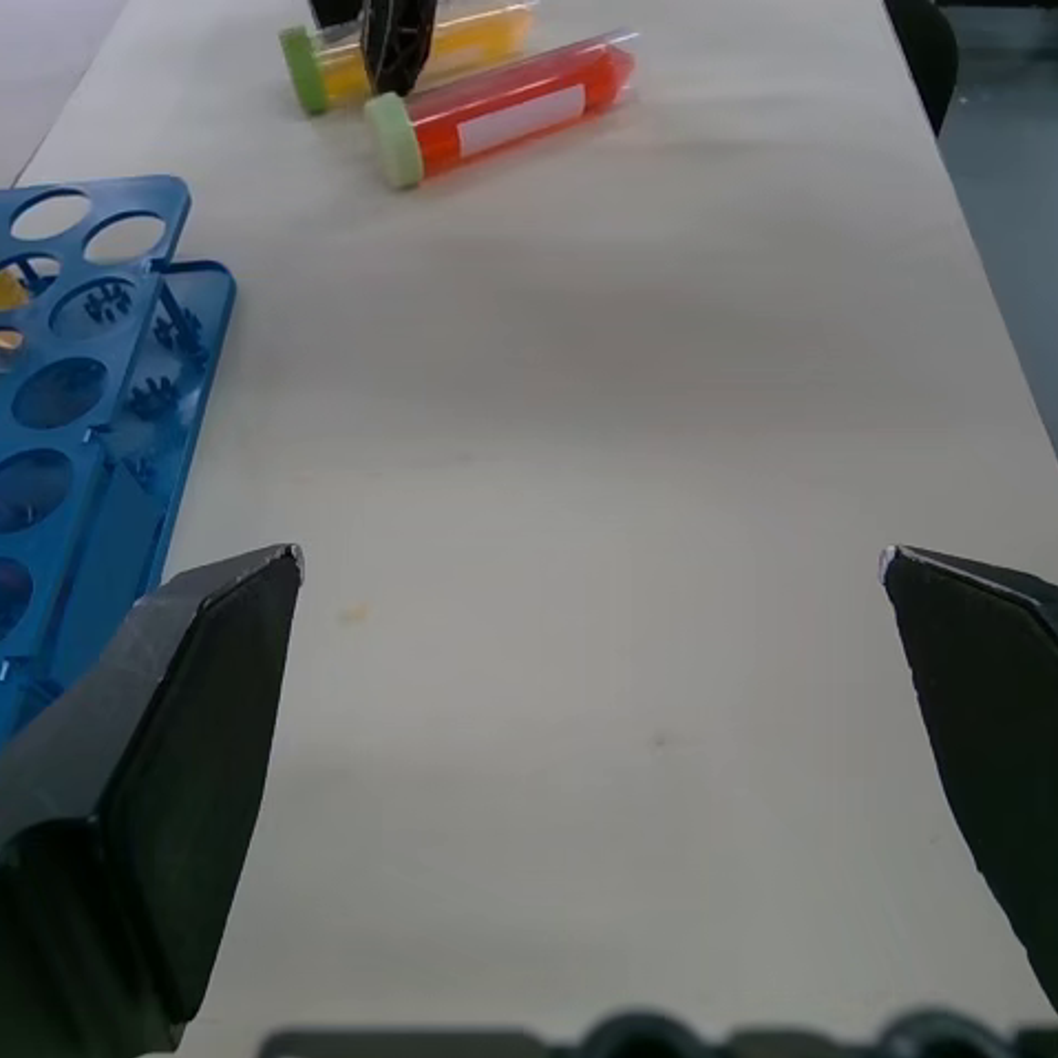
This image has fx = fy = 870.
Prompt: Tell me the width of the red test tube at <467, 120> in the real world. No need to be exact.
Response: About 28 millimeters

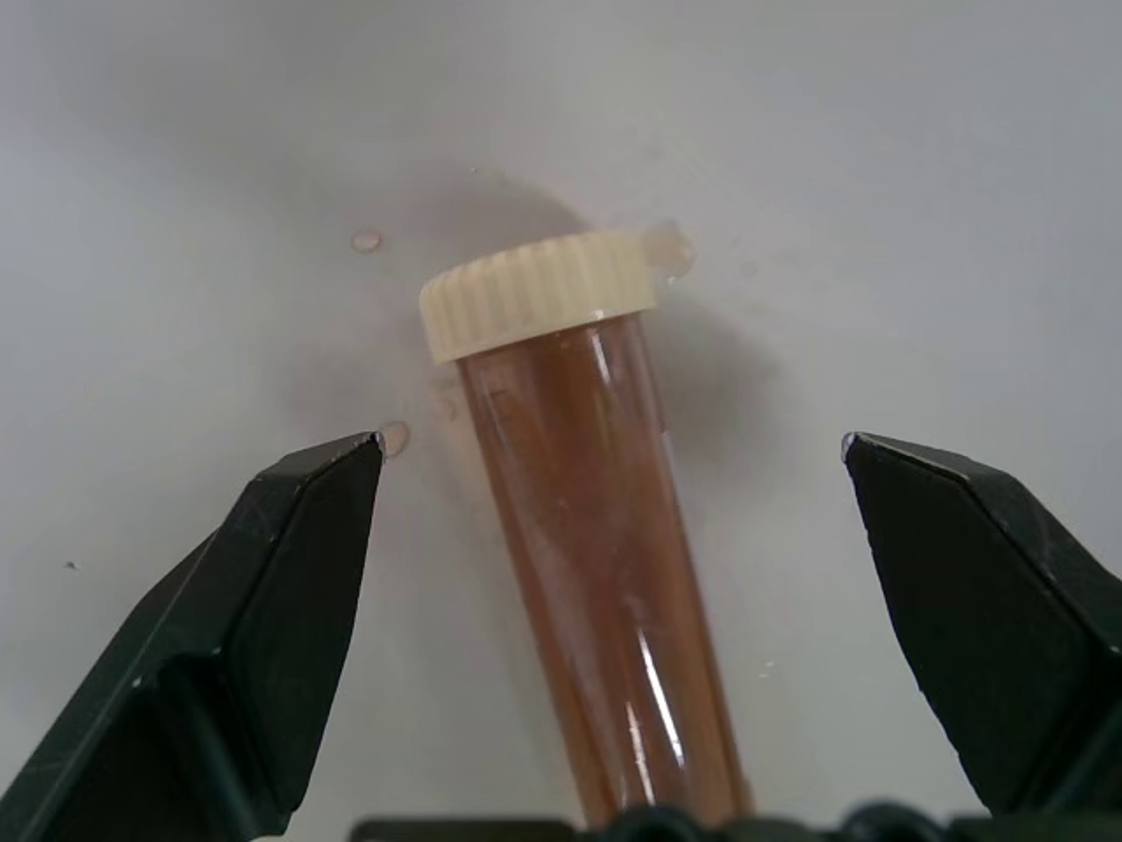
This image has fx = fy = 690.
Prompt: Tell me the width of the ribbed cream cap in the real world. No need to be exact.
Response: About 13 millimeters

